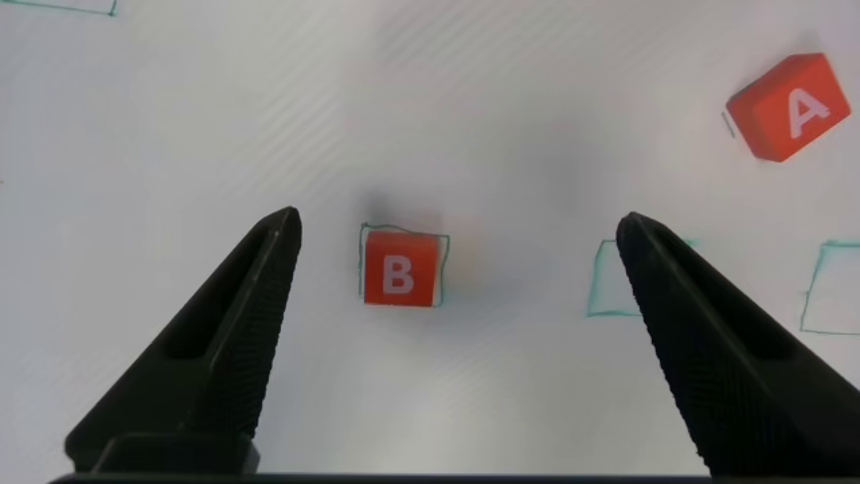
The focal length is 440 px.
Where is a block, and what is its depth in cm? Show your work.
Location: (789, 106)
Opposite edges: (767, 73), (812, 139)
Size in pixels = sqrt((812 - 767)^2 + (139 - 73)^2) = 80 px
True size ≈ 3.2 cm
Distance from the camera = focal length * true size / size in pixels = 440 * 3.2 / 80 = 17.6 cm
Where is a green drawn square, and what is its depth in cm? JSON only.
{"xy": [368, 227], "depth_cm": 19.3}
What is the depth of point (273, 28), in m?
0.165
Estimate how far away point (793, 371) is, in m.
0.073
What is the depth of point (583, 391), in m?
0.227
